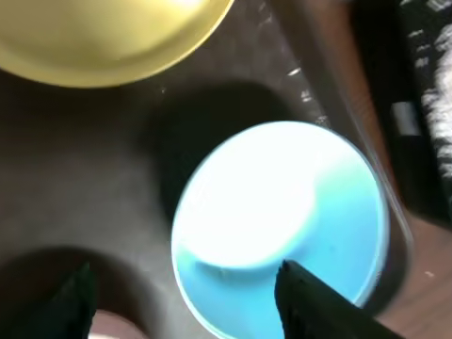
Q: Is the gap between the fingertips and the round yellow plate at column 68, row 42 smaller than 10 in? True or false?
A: true
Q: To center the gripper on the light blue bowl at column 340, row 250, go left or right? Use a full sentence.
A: The light blue bowl at column 340, row 250 lies to the gripper's right.
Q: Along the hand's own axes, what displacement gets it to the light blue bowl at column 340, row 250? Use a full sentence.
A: The hand-frame displacement from the fingertips to the light blue bowl at column 340, row 250 is 3.8 in to the right, 2.1 in down and 3.0 in forward.
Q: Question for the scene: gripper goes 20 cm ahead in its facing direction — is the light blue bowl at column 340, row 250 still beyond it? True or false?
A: false
